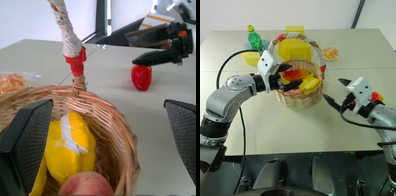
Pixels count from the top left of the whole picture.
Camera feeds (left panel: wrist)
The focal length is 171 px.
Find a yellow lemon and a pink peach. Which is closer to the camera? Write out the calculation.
Yellow lemon: at (71, 149), depth ~ 19.6 cm
Pink peach: at (86, 185), depth ~ 14.8 cm
Compare the depths: 14.8 < 19.6
Answer: pink peach
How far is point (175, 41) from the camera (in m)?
0.279
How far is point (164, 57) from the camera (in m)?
0.299
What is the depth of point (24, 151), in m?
0.065
